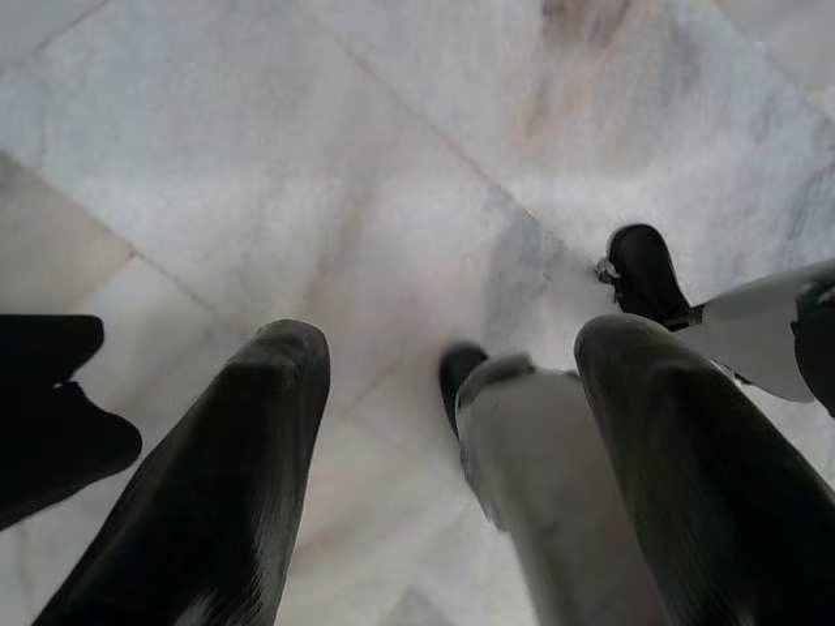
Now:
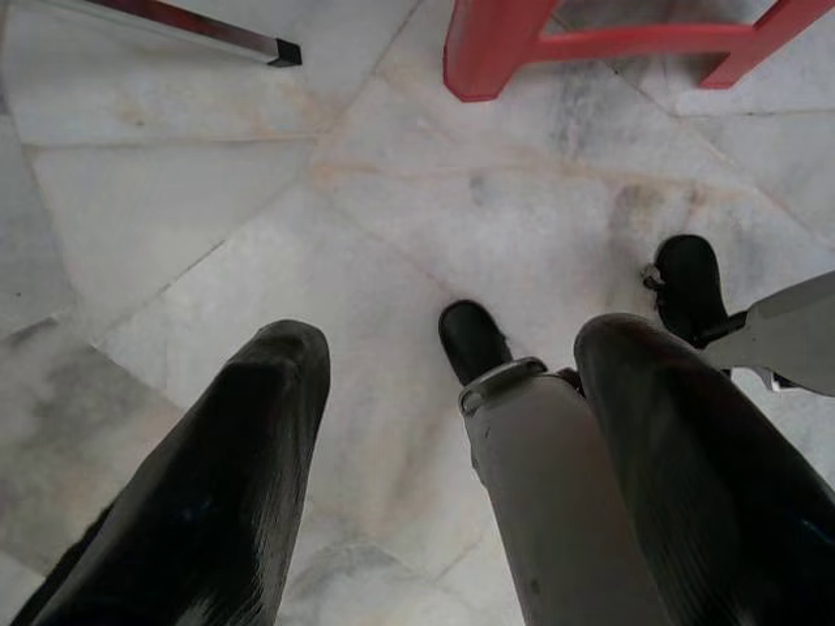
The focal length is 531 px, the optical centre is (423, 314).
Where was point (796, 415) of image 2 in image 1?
[733, 240]
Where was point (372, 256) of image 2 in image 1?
[288, 32]
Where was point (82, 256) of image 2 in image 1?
out of view
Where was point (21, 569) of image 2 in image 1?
out of view
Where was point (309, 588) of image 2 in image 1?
hidden
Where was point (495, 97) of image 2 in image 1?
out of view
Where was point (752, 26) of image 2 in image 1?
out of view
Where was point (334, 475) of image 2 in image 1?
[237, 281]
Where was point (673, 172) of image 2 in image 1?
out of view
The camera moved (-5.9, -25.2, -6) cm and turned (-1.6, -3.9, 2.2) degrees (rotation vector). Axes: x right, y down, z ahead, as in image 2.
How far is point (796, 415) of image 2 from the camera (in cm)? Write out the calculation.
Same point in image 1: (733, 240)
Lens distortion: small
With the camera's turn undone = (733, 240) rotated by (1.6, 3.9, -2.2) degrees = (782, 208)
Parallax in y = 208 - 415 = -207 px
Pixels from centre = 208 - 314 = -106 px
Depth = (focal length * move down - pixels from centre * move ahead) / parallax = (531 * (-25.2) - (-106) * (-6)) / (-207) = (-13381.2 - 636) / (-207) = -14017.2 / (-207) = 67.7 cm
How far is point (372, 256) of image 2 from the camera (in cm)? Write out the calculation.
Same point in image 1: (288, 32)
Lens distortion: small
With the camera's turn undone = (288, 32) rotated by (1.6, 3.9, -2.2) degrees = (313, 22)
Parallax in y = 22 - 256 = -234 px
Pixels from centre = 22 - 314 = -292 px
Depth = (focal length * move down - pixels from centre * move ahead) / parallax = (531 * (-25.2) - (-292) * (-6)) / (-234) = (-13381.2 - 1752) / (-234) = -15133.2 / (-234) = 64.7 cm
